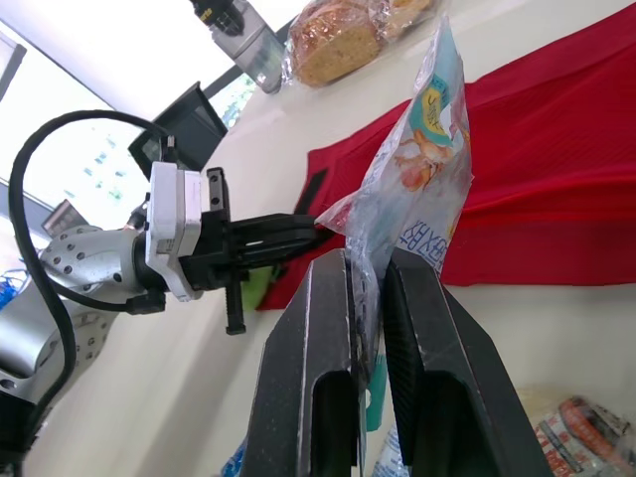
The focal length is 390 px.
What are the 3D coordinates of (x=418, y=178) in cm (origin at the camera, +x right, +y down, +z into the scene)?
(2.2, -1.3, 8.7)

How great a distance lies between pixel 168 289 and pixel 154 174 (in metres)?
0.10

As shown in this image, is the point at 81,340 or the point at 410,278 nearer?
the point at 410,278

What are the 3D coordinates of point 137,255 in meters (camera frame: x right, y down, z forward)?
(-0.129, 0.013, 0.275)

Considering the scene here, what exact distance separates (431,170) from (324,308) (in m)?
0.04

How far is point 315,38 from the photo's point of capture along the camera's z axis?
18.29 inches

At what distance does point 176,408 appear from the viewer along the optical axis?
0.32 metres

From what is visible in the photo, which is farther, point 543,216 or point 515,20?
point 515,20

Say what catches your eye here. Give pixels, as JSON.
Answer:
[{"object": "clear packet", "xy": [434, 159]}]

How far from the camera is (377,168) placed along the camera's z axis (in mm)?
88

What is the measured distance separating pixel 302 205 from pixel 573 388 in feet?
0.86

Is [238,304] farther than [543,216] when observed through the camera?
Yes

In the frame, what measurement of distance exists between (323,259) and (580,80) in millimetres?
224

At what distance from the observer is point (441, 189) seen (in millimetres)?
97

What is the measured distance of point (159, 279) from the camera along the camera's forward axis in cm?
28.1

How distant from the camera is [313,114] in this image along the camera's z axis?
0.49 m

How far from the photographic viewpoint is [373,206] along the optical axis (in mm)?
82

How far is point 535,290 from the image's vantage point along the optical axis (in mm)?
178
